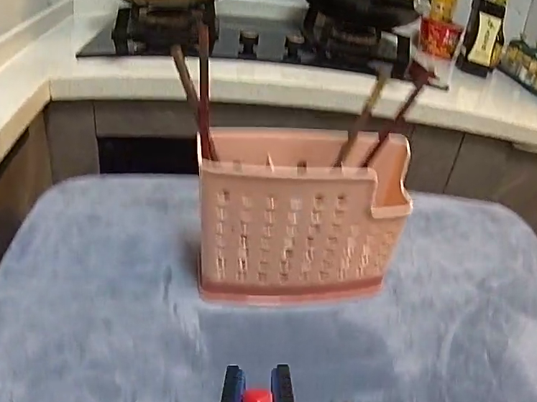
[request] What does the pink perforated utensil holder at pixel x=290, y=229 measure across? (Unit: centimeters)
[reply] 17.9 centimeters.
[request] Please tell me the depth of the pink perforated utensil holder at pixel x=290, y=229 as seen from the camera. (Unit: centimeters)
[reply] 36.3 centimeters.
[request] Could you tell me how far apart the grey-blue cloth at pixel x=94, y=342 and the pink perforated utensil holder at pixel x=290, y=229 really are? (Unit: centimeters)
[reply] 19.4 centimeters.
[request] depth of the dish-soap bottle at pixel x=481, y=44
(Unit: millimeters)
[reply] 941 millimeters.
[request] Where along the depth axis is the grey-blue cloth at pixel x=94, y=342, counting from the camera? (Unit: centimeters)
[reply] 36.2 centimeters.
